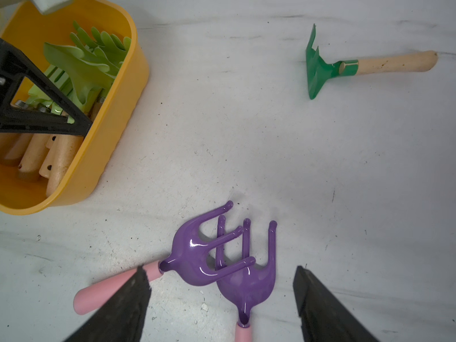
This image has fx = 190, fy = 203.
[request] Tell me the end-effector-frame translation to the wooden handle located at <417, 62>.
[reply] right 0.234 metres / up 0.094 metres / forward 0.202 metres
[request] Left of the end effector or right of it, where's the yellow box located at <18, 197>?
[reply] left
[request] How far does the hand have to reach forward to get level with the yellow box?
[reply] about 0.112 metres
